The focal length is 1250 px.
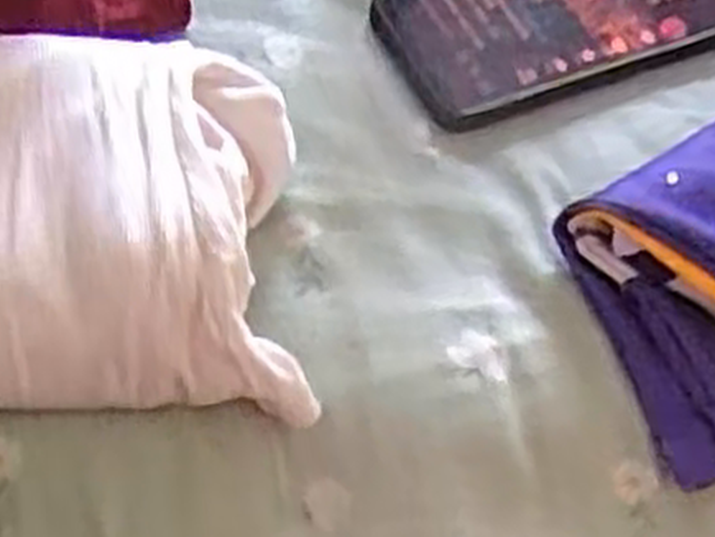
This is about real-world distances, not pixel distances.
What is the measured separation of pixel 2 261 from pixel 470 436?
171 mm

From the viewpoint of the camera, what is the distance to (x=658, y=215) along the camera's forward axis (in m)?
0.466

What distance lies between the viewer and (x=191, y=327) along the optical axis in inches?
15.85

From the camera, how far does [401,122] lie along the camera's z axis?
20.11 inches

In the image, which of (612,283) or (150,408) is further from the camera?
(612,283)

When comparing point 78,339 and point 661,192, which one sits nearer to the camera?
point 78,339

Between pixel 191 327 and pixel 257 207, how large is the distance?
0.272ft

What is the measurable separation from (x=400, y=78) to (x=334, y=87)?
3.0 cm

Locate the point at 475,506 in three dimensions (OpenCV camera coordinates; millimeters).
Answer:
(40, 82, 432)

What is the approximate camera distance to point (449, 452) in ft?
1.430

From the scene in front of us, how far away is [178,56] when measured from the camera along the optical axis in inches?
18.29

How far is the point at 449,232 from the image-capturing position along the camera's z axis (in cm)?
48.2

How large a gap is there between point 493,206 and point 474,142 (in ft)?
0.118

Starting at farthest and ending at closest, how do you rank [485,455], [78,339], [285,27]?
[285,27], [485,455], [78,339]

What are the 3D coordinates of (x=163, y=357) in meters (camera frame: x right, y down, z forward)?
(-0.064, 0.029, 0.406)

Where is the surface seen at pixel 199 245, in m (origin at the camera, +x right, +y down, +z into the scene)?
(-0.051, -0.007, 0.405)

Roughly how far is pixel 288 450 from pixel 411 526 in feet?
0.161

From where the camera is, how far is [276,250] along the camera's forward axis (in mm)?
473

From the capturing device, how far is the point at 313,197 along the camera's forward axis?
19.02 inches

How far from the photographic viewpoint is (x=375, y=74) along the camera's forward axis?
52.4 cm

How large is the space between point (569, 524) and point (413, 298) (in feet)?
0.321

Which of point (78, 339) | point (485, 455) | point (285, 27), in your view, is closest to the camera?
point (78, 339)
